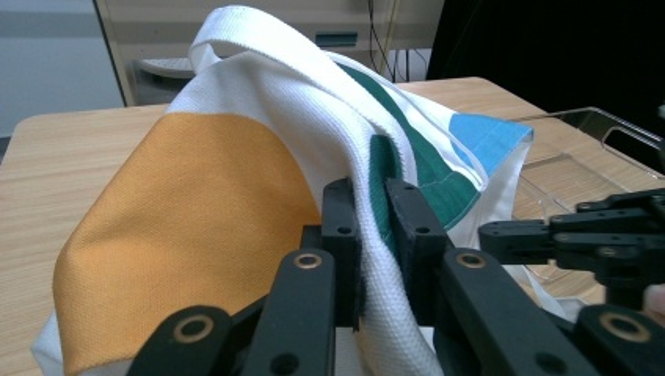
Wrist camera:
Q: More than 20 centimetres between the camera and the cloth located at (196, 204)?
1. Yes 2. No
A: 2
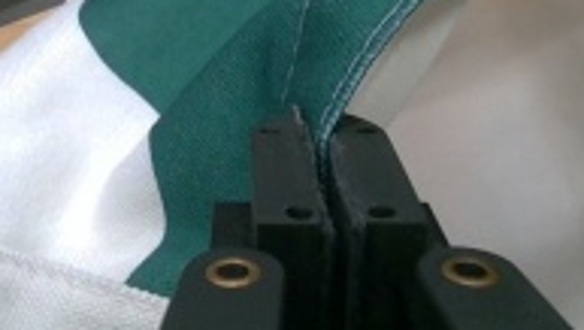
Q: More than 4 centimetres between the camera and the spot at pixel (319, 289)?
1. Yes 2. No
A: 1
